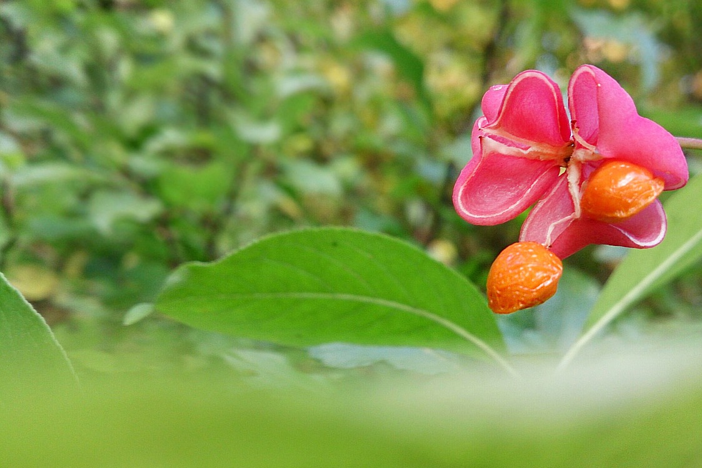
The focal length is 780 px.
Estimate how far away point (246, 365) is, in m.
0.069
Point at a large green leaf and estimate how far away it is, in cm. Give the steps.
Location: (334, 293)
Edge pixels: (168, 281), (487, 308)
Span in pixels = √((487 - 168)² + (308 - 281)²) = 320 px
Real span ≈ 2.8 cm
Depth = focal length × real span / span in pixels = 780 × 2.8 / 320 = 6.8 cm
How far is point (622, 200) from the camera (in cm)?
5.4
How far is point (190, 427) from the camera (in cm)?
3.0
